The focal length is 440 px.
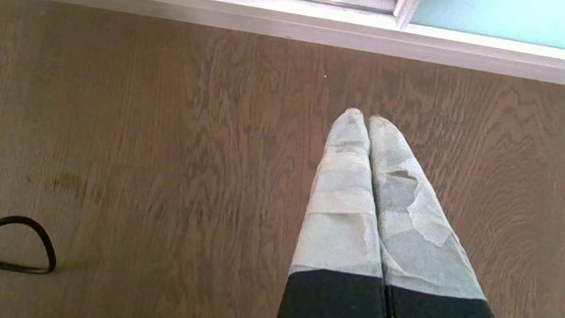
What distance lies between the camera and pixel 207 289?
0.610 m

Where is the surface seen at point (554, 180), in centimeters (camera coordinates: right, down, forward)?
(40.2, 3.3, 60.2)

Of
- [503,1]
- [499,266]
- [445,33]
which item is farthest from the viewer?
[499,266]

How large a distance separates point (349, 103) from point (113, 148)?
34.0 centimetres

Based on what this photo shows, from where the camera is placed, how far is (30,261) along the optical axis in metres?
0.626

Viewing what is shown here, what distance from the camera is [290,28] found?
612 millimetres

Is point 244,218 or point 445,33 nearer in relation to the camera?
point 445,33

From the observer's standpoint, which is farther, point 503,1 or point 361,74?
point 361,74

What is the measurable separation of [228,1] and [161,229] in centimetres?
32.2

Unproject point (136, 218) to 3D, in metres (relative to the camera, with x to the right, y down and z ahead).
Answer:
(-0.200, 0.083, 0.624)

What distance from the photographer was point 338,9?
0.565 meters

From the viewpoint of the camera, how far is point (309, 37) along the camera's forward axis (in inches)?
24.54

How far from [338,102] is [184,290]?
339 mm

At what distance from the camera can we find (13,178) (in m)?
0.638

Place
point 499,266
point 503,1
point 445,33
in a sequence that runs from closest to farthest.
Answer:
point 503,1
point 445,33
point 499,266

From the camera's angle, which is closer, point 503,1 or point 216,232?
point 503,1

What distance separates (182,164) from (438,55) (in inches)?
15.58

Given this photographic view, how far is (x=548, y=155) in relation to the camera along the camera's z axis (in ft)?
1.987

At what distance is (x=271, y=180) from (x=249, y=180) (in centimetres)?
3.0

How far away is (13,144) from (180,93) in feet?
0.795

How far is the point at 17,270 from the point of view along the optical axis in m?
0.625

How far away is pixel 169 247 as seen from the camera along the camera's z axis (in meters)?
0.618

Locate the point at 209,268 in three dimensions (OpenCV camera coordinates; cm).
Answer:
(-9.8, 15.1, 61.2)
